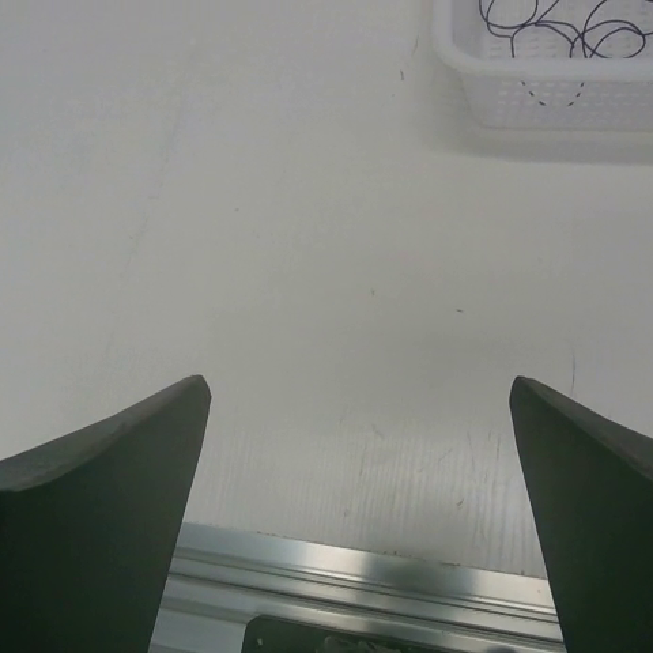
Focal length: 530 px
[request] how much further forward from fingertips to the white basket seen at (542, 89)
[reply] around 30.5 cm
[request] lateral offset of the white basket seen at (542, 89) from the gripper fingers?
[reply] right 13.7 cm
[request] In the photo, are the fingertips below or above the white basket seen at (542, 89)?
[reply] below
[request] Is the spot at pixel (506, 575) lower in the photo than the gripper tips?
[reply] yes
